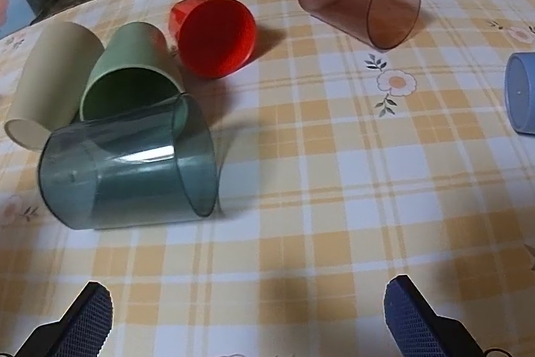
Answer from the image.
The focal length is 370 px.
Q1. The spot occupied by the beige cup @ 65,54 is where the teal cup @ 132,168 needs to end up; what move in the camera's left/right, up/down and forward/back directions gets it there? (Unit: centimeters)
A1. 9.5 cm left; 10.2 cm up; 9.5 cm forward.

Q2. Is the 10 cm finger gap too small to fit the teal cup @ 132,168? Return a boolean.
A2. False

